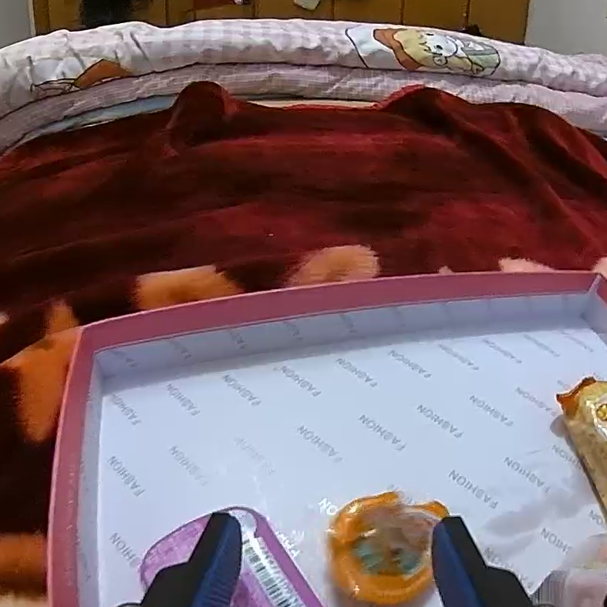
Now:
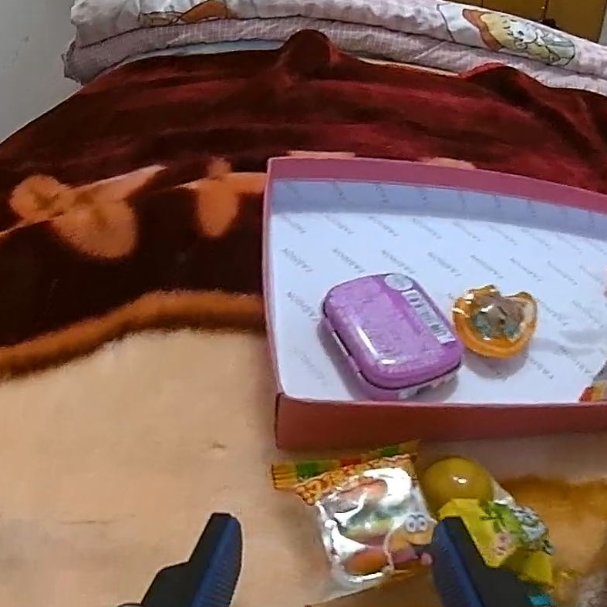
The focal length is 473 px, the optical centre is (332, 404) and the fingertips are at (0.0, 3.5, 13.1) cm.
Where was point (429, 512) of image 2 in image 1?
out of view
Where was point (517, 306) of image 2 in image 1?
[420, 526]
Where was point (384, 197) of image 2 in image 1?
[242, 343]
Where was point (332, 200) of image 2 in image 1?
[174, 360]
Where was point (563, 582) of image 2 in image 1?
out of view
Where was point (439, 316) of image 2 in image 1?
[291, 581]
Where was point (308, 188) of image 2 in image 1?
[141, 352]
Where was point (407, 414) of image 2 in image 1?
out of view
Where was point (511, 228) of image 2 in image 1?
[422, 347]
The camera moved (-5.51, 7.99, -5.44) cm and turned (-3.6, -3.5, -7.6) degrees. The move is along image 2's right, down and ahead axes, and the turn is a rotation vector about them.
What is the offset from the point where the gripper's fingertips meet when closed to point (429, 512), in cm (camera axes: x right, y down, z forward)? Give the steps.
Match in image 1: out of view, so can't triangulate
Depth by eye: about 14.1 cm
Right of the camera = (x - centre x) * depth / focal length = (429 - 332) * 14.1 / 473 = 2.9 cm
Down from the camera = (y - centre y) * depth / focal length = (512 - 404) * 14.1 / 473 = 3.2 cm
From the fingertips = (right, down, depth) - fingertips = (2.9, 3.2, 14.1) - (0.0, 3.5, 13.1) = (2.9, -0.3, 1.0) cm
Would the fingertips close on that exact spot? maybe
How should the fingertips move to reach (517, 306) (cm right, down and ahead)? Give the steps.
Match in image 1: (420, 526)
Lens distortion: large, but it mostly cancels out here
With the camera's turn undone = (420, 526) rotated by (3.6, 3.5, 7.6) degrees = (434, 509)
Shift in y = 509 - 306 = 203 px
Pixels from centre = 509 - 404 = 105 px
Depth = (focal length * move down - pixels from centre * move ahead) / shift = (473 * 7.99 - 105 * (-5.44)) / 203 = (3779.27 - (-571.2)) / 203 = 4350.47 / 203 = 21.4 cm
Right of the camera: about 9.0 cm
Down from the camera: about -4.8 cm
From the fingertips = (right, down, depth) - fingertips = (9.0, -4.8, 21.4) - (0.0, 3.5, 13.1) = (9.0, -8.3, 8.3) cm
Would the fingertips close on that exact spot? no
